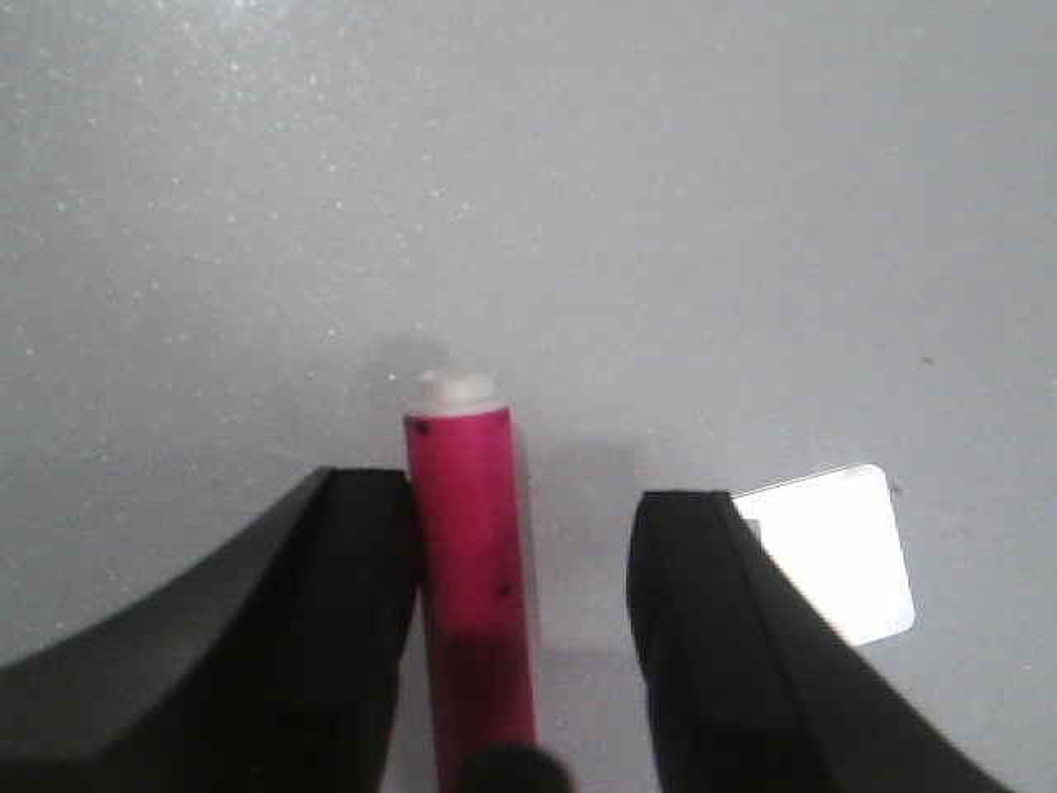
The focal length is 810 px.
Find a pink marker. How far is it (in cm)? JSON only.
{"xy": [471, 546], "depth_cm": 11.5}
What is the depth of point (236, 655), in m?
0.08
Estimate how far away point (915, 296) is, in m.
0.15
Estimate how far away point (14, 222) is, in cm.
13.2
